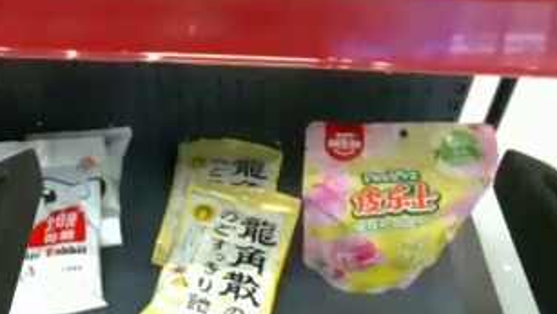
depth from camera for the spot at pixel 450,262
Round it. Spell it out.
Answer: sixty-nine centimetres
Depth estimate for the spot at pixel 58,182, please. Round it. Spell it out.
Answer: sixty-six centimetres
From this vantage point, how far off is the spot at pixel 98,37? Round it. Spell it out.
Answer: twenty-eight centimetres
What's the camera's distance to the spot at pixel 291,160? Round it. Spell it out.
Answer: seventy-seven centimetres
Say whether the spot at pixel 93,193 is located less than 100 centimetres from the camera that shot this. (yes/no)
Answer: yes
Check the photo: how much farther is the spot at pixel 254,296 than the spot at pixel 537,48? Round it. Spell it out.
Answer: thirty-two centimetres
